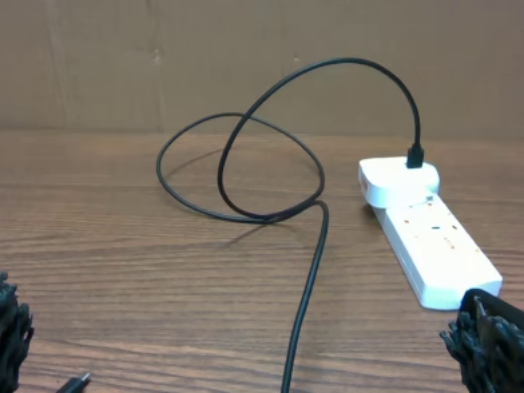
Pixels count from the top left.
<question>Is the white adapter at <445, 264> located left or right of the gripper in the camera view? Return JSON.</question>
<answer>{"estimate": "right"}</answer>
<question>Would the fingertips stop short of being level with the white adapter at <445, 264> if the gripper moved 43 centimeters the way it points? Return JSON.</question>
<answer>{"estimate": false}</answer>
